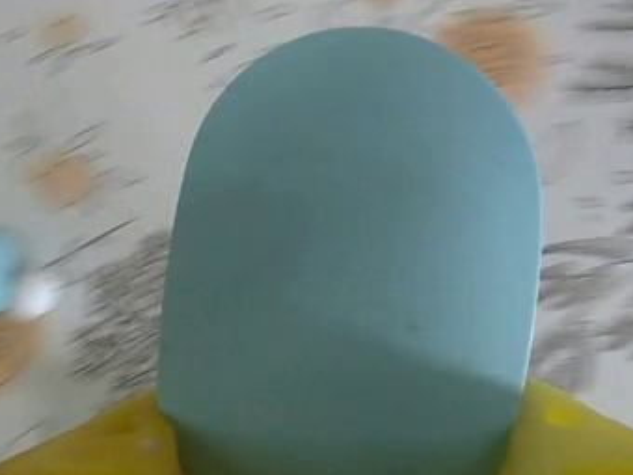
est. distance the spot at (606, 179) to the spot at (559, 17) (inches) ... 1.9
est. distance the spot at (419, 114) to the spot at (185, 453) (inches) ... 1.7
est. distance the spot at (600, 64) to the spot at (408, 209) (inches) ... 5.6
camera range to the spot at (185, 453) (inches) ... 3.2
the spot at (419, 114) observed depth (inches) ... 3.0
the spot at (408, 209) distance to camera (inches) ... 3.0
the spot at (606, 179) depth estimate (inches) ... 7.4
